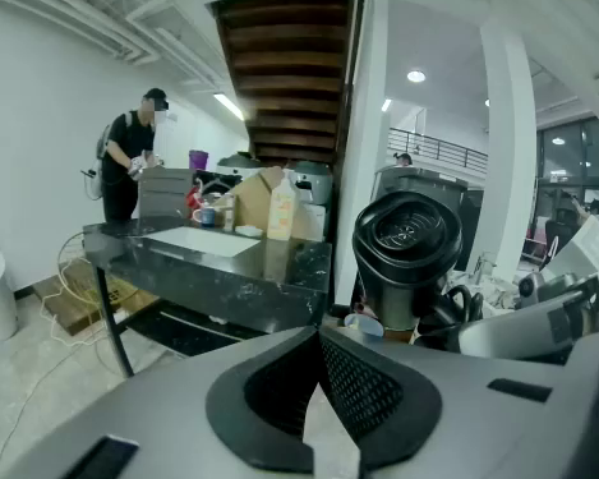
Taking depth into account, what's the distance between the surface at (351,313) and the surface at (332,64)? Use a full sentence.
The segment joining the surface at (351,313) and the surface at (332,64) has a length of 227.5 cm.
Need depth of the surface at (351,313) from the camera. Use a full sentence.
The depth of the surface at (351,313) is 126.6 cm.
Tell me the distance from the viewpoint to the surface at (371,275). Use a full sentence.
The camera is separated from the surface at (371,275) by 11.9 cm.
